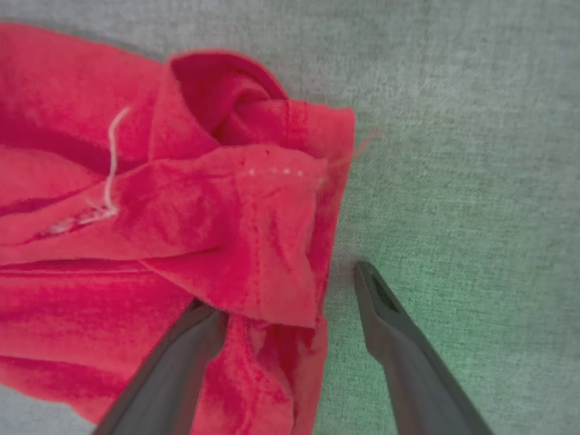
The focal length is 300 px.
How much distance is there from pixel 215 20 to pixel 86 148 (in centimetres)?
5.3

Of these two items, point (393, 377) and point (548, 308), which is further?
point (548, 308)

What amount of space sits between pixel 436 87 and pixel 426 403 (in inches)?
3.22

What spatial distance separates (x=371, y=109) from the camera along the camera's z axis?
90 mm

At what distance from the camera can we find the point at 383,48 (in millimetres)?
87

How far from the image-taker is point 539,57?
8.3cm

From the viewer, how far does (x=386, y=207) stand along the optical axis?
0.093 metres

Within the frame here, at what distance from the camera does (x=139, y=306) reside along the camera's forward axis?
9.9cm

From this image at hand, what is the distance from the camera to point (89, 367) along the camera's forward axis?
103 mm

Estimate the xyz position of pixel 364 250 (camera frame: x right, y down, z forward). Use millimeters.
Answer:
(24, 11, 96)

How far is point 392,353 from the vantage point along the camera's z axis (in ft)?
0.234

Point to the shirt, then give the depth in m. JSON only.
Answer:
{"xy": [57, 181], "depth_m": 0.082}

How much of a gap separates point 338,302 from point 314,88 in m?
0.068

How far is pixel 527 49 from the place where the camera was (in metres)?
0.083

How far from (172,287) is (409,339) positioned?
0.074 metres

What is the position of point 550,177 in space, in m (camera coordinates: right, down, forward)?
(0.077, -0.012, 0.086)

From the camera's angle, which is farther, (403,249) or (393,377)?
(403,249)
